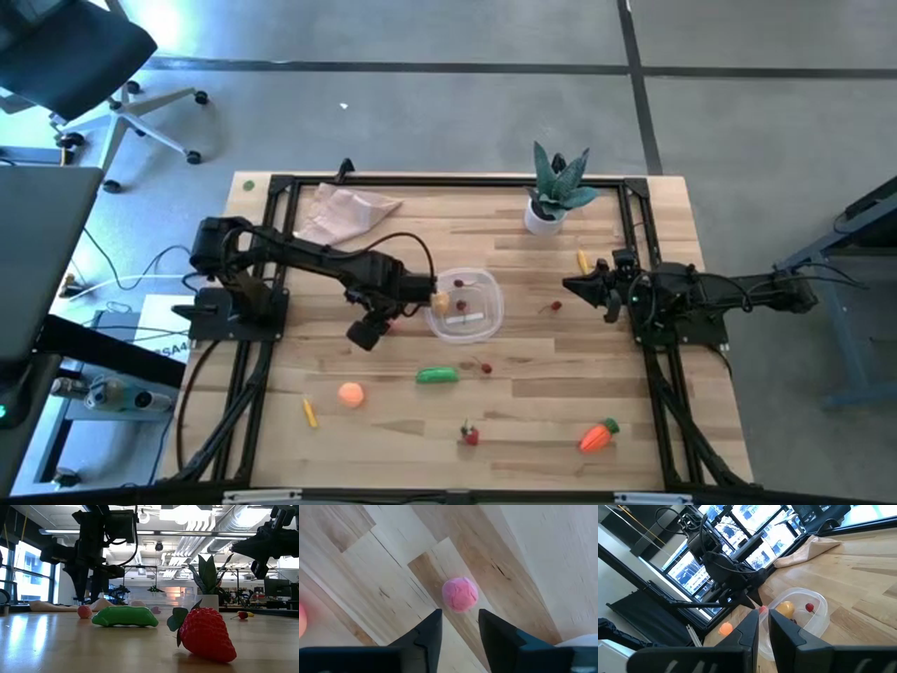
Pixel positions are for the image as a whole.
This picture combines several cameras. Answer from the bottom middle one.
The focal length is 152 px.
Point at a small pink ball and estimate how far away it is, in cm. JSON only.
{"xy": [460, 595], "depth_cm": 12.1}
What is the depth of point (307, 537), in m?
0.13
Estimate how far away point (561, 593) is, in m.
0.14
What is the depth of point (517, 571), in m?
0.13
